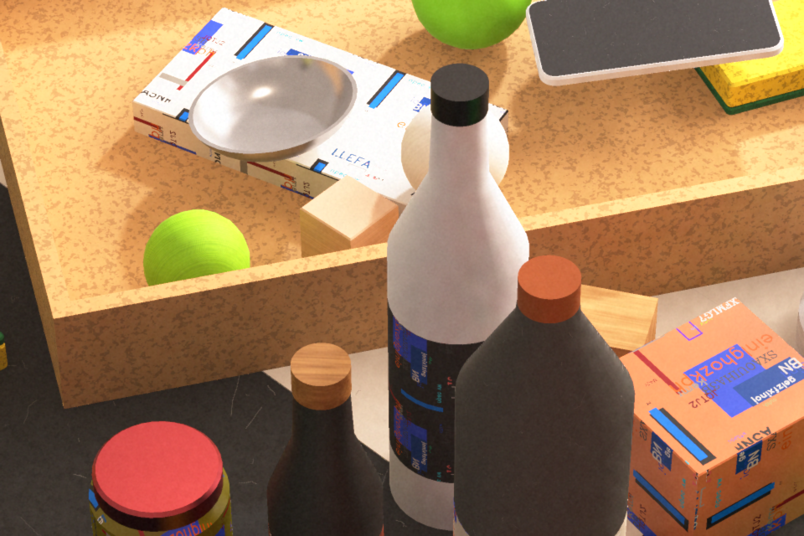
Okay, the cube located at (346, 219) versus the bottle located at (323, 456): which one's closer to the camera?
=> the bottle
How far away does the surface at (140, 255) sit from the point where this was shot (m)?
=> around 1.89 meters
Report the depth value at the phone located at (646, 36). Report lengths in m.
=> around 1.95 meters
